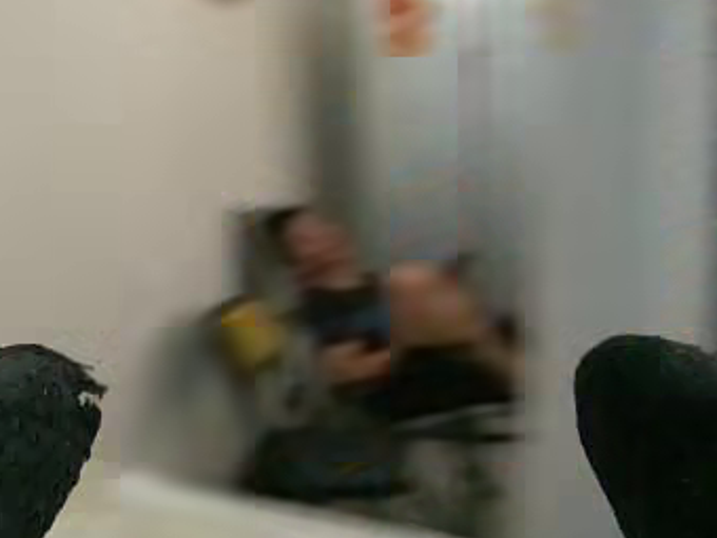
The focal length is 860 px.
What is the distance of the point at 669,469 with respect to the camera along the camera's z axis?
0.086m

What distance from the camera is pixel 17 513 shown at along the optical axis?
0.077 metres

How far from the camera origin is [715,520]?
0.078 m

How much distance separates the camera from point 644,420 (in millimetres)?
91

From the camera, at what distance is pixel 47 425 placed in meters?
0.087

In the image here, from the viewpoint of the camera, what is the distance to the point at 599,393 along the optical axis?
3.96 inches

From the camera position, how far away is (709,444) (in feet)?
0.267
